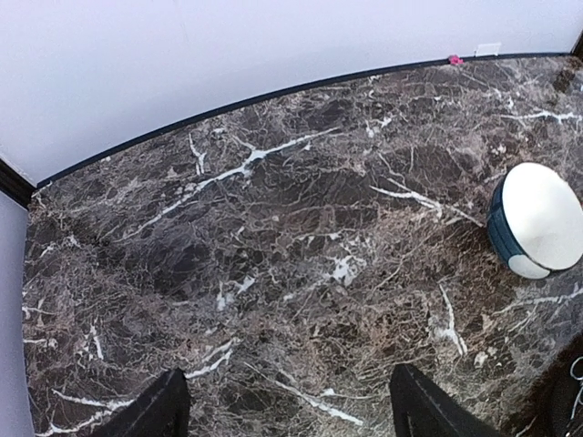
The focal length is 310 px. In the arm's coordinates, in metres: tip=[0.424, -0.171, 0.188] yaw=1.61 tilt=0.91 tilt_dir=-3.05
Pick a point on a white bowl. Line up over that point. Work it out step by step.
White bowl: pixel (539, 217)
Spot straight below the gripper: (304, 376)
Gap right in the picture ≈ 0.260 m
Gap up in the picture ≈ 0.123 m
Picture right, in the arm's axes = (cos(yaw), sin(yaw)) = (cos(1.61), sin(1.61)) = (-0.039, 0.999)
Picture up, in the arm's axes = (-sin(yaw), cos(yaw)) = (-0.999, -0.039)
Move = gap right × picture right + gap up × picture up = 0.260 × (-0.039, 0.999) + 0.123 × (-0.999, -0.039) = (-0.133, 0.255) m
New position = tip + move = (0.424, -0.171) + (-0.133, 0.255) = (0.291, 0.084) m
Distance to move = √((-0.133)² + 0.255²) = 0.288 m
Lined up before the move (within 0.02 m)? 0.288 ≥ 0.02, so no
